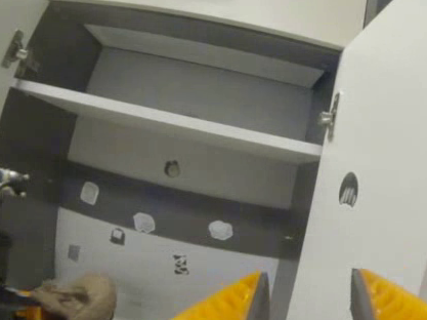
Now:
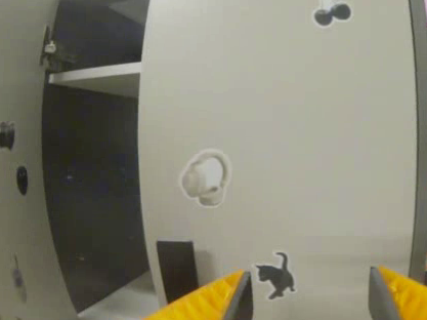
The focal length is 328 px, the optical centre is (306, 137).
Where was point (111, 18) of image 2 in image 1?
[78, 34]
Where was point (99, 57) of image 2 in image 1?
[59, 71]
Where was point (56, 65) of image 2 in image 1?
[21, 70]
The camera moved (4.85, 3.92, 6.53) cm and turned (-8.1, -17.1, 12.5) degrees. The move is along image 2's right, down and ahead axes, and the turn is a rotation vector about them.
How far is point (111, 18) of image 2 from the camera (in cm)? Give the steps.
In image 1: (78, 34)
Lens distortion: too large to triangulate
Depth by eye ~ 50.4 cm
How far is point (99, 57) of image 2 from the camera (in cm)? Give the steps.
In image 1: (59, 71)
Lens distortion: too large to triangulate
Depth by eye ~ 48.7 cm
